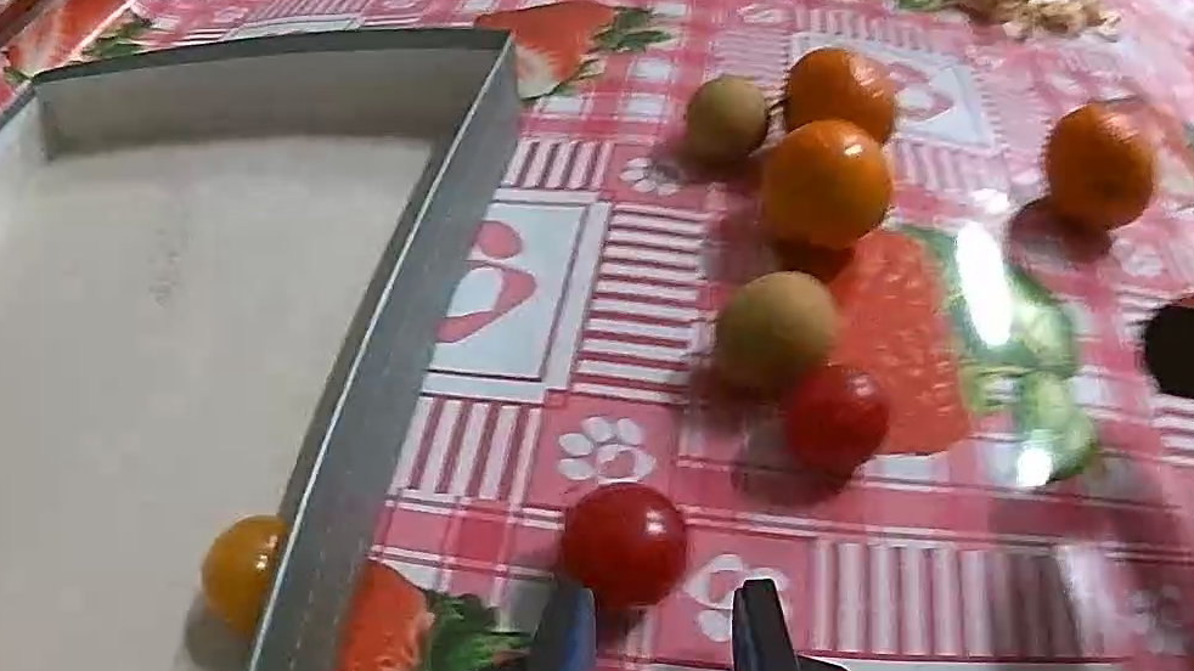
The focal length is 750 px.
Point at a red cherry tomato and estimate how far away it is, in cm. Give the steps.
Pixel: (626, 536)
Endpoints: (561, 547), (685, 547)
Size in pixels = 685 - 561 = 124 px
Real size ~ 2.2 cm
Depth = focal length * real size / size in pixels = 750 * 2.2 / 124 = 13.3 cm
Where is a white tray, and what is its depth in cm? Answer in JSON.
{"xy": [85, 361], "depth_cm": 15.9}
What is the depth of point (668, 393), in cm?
16.6
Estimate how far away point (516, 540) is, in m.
0.144
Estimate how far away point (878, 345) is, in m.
0.177
